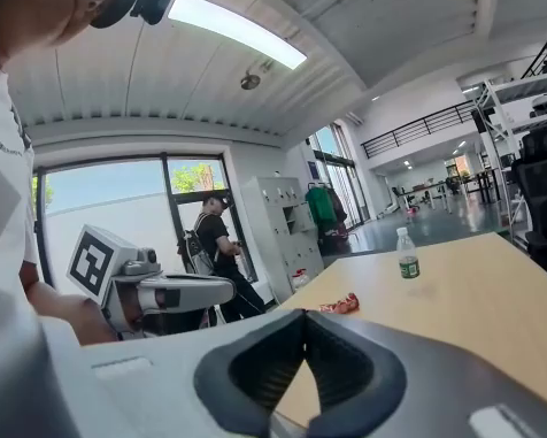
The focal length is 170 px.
Query: Check: pixel (349, 156) nearer than 2 meters to camera? Answer yes or no.
Result: No
Query: I need the actual distance from pixel (349, 156) to pixel (313, 197), not the on-screen one. Answer in meters.
Result: Around 3.09 meters, point to point.
Query: Estimate the camera's range to pixel (371, 79). Answer in meters.
Result: 1.86 meters or so.
Query: I'd like the distance from the camera to pixel (203, 189). Answer in meters.
Result: Maybe 2.64 meters.
Query: distance from pixel (371, 79) to pixel (334, 110) (meters)?
Result: About 0.72 meters apart.
Query: Using depth, how far is pixel (203, 189) from pixel (326, 239) (meters)?
Result: I'd say 2.44 meters.
Query: Report the depth value at pixel (199, 127). Answer in meters.
Result: About 2.32 meters.
Query: Of pixel (326, 239) and pixel (334, 110), which has the smaller depth?
Result: Pixel (334, 110), I think.
